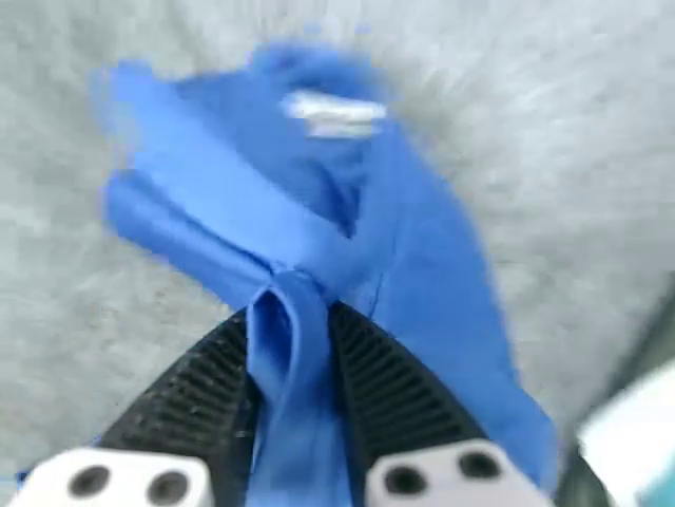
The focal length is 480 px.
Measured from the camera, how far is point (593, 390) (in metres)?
0.214

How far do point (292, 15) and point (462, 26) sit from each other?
0.058 m

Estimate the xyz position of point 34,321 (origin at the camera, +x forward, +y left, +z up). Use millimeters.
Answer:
(201, 124, -31)

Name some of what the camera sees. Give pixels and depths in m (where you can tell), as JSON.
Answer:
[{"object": "white neck tag", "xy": [335, 115], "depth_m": 0.161}, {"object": "blue shirt", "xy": [422, 275]}]

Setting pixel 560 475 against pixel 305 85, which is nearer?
pixel 305 85

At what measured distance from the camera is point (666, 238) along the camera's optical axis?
0.192m

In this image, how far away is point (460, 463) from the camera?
3.12 inches

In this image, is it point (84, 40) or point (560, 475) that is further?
point (560, 475)

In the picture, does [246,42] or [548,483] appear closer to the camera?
[246,42]

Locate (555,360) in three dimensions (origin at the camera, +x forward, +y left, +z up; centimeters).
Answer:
(20.9, -9.7, -4.9)

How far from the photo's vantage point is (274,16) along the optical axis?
16.4cm

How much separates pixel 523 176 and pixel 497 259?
0.034 metres

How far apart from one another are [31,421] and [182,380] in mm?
167

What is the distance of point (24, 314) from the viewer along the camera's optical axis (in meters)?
0.200

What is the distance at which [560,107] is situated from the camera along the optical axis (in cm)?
17.4

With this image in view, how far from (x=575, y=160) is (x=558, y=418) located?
11.7 cm

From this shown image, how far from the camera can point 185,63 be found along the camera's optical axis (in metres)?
0.169

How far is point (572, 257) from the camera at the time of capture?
0.194 metres
